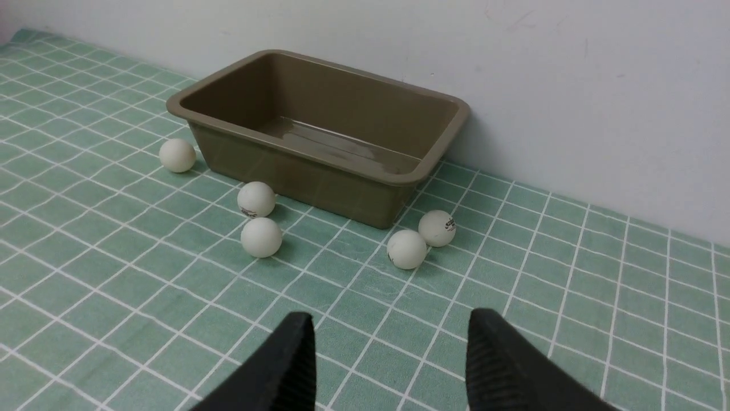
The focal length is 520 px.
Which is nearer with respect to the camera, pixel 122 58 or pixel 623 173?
pixel 623 173

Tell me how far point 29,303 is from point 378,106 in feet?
1.468

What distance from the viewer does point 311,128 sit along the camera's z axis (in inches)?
28.91

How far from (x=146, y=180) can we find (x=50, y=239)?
12.4 cm

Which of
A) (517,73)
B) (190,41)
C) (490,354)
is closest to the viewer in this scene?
(490,354)

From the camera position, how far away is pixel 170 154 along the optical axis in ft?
1.969

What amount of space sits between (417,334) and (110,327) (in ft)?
0.854

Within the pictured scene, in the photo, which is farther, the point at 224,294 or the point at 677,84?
the point at 677,84

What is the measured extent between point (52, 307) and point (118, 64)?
1.737 ft

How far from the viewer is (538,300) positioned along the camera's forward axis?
20.18 inches

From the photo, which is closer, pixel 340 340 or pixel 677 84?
pixel 340 340

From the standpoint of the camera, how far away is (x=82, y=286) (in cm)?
46.7

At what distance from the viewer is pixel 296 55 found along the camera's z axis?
2.345ft

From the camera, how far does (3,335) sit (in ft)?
1.371

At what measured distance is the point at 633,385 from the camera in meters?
0.443

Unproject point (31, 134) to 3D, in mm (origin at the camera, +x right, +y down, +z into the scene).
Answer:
(-433, -101, 653)

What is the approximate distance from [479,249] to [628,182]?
21.6 cm

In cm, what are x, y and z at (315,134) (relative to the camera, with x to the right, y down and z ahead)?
(-8.6, -11.2, 72.3)

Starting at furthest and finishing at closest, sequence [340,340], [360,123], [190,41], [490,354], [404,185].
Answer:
[190,41] > [360,123] > [404,185] > [340,340] > [490,354]

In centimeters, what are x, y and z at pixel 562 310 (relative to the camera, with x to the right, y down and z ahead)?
(18.1, 9.3, 50.4)

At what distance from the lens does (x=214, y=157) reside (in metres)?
0.607

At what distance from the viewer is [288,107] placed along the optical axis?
2.452ft

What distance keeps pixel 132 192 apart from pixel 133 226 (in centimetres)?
6.3
